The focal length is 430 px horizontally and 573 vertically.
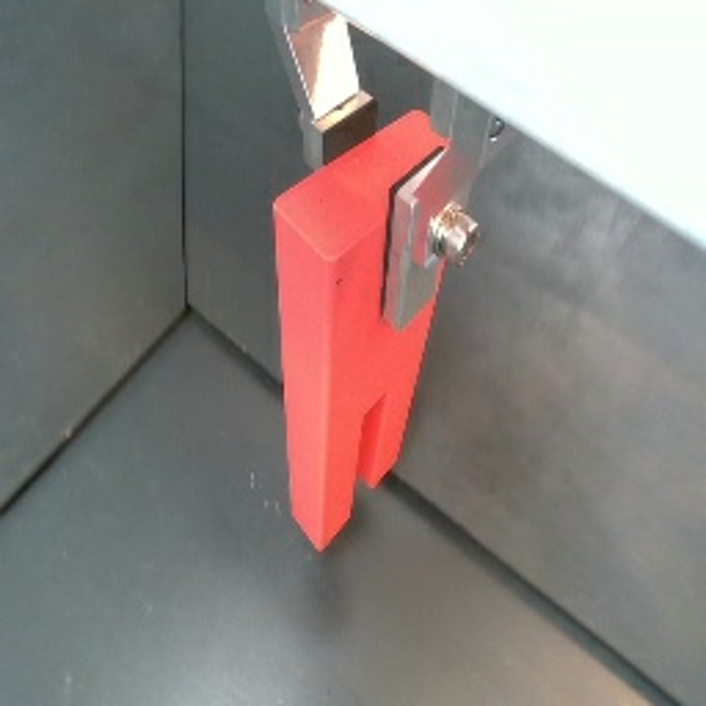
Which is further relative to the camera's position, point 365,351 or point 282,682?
point 282,682

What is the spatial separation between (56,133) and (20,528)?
18.7cm

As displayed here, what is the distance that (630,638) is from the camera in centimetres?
23.7

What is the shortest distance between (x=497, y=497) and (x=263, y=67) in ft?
0.89

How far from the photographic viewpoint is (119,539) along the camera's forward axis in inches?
10.20

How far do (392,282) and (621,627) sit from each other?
0.711 ft

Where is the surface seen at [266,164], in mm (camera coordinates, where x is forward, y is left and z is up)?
(309, 56, 103)

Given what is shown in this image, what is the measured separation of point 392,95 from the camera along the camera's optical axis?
0.909 feet

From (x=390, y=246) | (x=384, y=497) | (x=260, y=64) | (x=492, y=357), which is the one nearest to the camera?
(x=390, y=246)

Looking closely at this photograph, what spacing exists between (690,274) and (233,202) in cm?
28.6

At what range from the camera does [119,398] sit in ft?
0.99

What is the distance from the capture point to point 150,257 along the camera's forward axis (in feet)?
1.04

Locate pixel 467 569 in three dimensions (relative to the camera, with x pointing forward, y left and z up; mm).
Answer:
(265, -76, -99)

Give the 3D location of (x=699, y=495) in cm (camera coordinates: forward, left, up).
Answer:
(22.5, -18.6, -5.5)

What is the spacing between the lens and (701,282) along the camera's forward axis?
223 mm

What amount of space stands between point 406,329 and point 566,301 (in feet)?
0.40

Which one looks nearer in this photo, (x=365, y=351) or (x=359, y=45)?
(x=365, y=351)

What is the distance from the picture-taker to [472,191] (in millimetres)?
261

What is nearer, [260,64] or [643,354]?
[643,354]

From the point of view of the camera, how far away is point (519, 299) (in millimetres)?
253

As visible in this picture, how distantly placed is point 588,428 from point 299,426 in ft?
0.55

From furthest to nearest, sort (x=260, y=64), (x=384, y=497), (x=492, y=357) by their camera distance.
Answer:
(x=260, y=64) > (x=384, y=497) > (x=492, y=357)

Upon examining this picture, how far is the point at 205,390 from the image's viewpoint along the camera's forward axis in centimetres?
31.1
